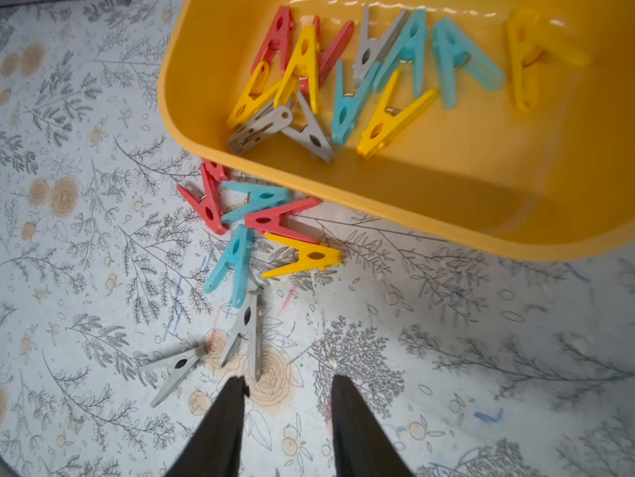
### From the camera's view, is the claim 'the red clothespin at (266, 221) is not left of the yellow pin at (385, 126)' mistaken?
yes

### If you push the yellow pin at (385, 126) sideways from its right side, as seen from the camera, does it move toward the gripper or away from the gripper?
toward the gripper

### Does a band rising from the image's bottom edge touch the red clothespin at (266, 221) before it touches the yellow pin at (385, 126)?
yes

